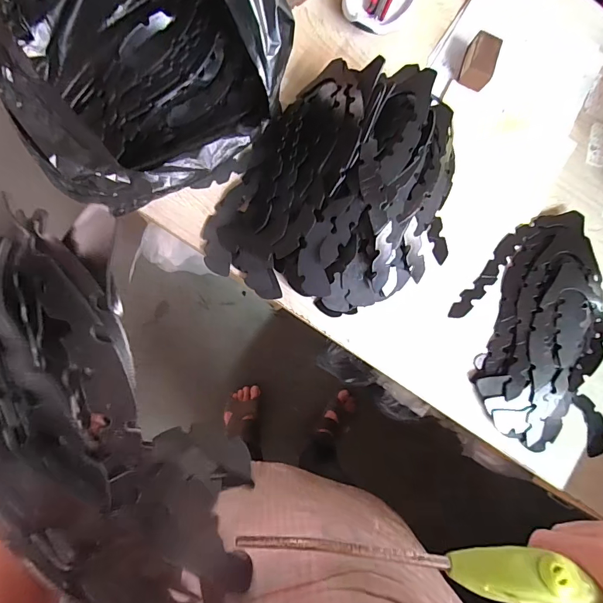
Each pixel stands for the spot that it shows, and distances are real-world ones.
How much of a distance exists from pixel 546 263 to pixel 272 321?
0.754 m

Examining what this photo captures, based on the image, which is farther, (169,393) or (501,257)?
(169,393)

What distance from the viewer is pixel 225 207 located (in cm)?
51.5

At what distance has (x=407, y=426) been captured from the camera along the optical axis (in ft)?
3.464

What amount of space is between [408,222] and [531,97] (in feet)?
1.051

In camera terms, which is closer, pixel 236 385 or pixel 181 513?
pixel 181 513

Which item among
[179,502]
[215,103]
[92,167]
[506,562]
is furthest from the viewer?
[215,103]

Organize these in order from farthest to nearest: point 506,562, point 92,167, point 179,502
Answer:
point 92,167 > point 179,502 > point 506,562

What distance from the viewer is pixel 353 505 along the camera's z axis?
541 mm

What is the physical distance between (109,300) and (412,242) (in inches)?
15.09

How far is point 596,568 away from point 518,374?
344 mm

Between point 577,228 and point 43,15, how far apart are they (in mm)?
718

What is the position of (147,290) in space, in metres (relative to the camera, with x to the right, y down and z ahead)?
(-0.426, -0.032, 1.092)

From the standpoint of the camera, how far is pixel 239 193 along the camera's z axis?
1.707 ft

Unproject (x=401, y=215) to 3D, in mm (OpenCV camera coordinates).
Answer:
(118, -102, 465)

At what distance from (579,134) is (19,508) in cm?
78.8

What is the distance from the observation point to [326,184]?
46.3 cm

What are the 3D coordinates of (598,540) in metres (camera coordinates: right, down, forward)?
(0.168, 0.135, 0.224)

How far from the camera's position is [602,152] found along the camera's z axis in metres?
0.615

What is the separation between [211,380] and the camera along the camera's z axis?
1162mm

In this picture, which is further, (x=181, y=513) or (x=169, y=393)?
(x=169, y=393)

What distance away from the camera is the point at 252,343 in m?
1.168

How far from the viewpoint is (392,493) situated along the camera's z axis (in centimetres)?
105.5
